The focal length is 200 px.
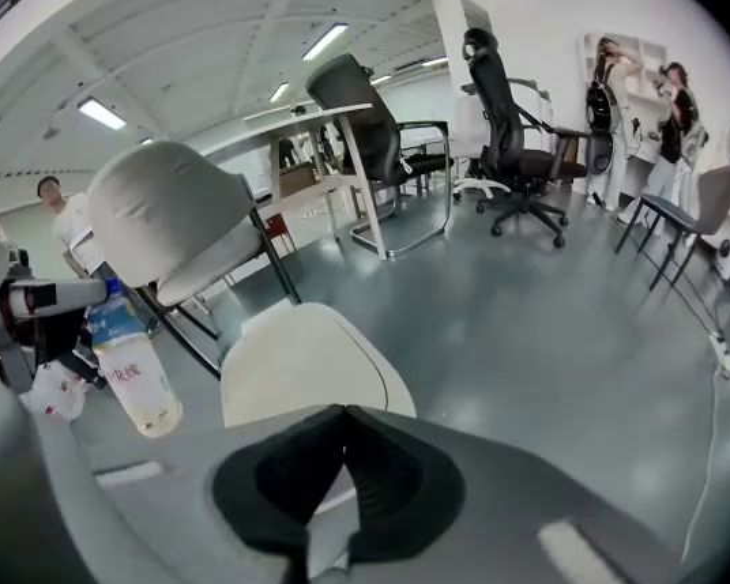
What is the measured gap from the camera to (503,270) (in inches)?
36.64

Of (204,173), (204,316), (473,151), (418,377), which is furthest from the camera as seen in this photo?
(473,151)

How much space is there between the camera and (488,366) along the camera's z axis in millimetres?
599

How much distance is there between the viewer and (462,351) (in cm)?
66.0

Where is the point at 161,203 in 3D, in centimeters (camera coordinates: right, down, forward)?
(-40.1, -18.7, 28.4)

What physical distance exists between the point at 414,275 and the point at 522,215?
1112 millimetres

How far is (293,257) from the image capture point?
1.42 meters

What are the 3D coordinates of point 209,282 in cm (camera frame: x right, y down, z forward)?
(-46.8, -3.4, 52.3)

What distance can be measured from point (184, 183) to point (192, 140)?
6487 mm

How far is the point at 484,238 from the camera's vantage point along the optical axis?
116.8 cm

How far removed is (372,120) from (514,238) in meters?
1.03

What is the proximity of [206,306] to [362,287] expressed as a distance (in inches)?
41.88

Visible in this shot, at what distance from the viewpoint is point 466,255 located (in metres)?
1.07

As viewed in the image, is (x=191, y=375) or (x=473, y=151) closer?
(x=191, y=375)

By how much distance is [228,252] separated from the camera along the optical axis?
58.1 cm

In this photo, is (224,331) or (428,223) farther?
(428,223)

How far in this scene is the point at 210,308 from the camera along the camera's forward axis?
115.9 centimetres

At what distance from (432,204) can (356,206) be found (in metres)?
0.84

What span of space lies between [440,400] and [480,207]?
1.47 metres

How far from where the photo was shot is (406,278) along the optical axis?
3.304 ft

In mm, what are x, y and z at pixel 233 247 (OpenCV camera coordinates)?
(-431, -155, 599)

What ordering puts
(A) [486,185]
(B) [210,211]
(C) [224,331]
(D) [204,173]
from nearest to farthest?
(D) [204,173] < (B) [210,211] < (C) [224,331] < (A) [486,185]

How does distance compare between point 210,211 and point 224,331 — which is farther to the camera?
point 224,331
